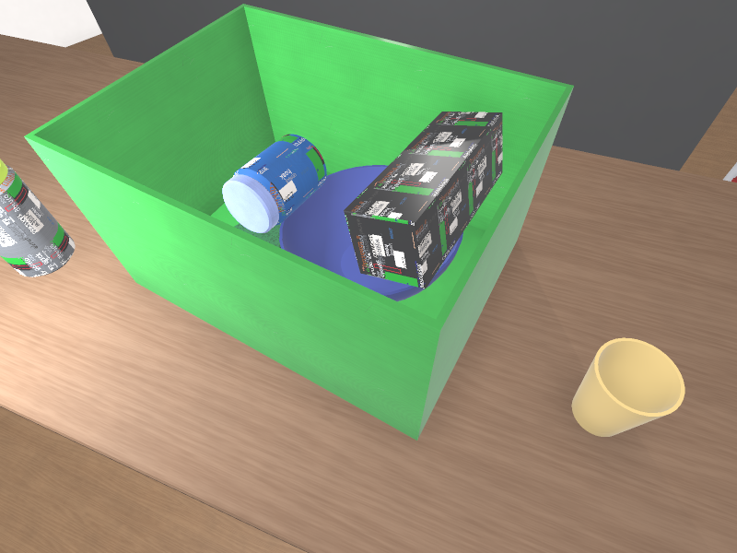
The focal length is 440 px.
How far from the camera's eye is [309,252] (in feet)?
1.661

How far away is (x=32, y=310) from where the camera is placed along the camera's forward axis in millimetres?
543

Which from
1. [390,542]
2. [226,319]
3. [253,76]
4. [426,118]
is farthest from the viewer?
[253,76]

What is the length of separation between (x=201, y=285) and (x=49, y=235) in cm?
26.5

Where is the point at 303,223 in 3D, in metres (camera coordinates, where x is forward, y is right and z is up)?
(0.512, -0.076, 0.062)

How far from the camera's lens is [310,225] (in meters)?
0.520

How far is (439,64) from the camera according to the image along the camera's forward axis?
1.508ft

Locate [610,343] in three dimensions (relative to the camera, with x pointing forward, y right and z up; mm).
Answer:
(396, 218, -60)

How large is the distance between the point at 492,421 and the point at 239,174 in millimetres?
351

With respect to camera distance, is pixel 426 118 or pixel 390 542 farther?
pixel 426 118

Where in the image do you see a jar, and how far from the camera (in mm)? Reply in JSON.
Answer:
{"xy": [274, 183], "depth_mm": 422}

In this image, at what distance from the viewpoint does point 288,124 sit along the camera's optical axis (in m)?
0.647

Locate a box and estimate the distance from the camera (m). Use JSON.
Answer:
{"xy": [426, 197], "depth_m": 0.353}

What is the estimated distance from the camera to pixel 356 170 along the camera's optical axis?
52.9 cm

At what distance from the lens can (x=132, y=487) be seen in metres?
1.241

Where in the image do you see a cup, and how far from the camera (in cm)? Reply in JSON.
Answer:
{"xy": [630, 383], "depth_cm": 42.9}

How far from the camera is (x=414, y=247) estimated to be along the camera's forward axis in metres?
0.347

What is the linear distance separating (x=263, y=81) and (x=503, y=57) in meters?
0.579

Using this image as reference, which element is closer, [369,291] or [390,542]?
[369,291]

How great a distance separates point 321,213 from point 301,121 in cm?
17.9
